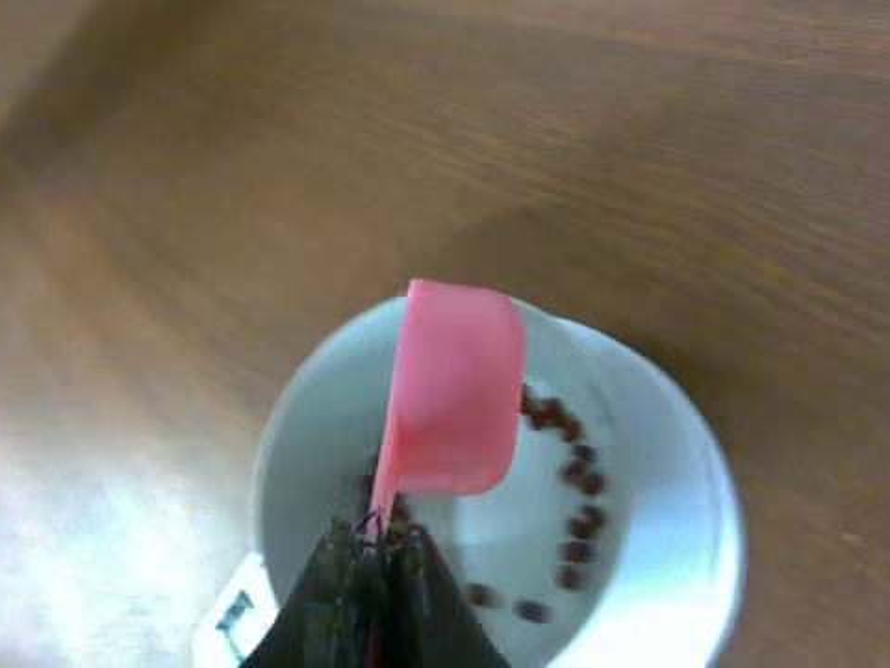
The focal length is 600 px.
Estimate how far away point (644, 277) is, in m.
0.26
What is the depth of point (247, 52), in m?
0.51
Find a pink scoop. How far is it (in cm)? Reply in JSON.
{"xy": [449, 442], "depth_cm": 11.0}
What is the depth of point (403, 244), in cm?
33.3
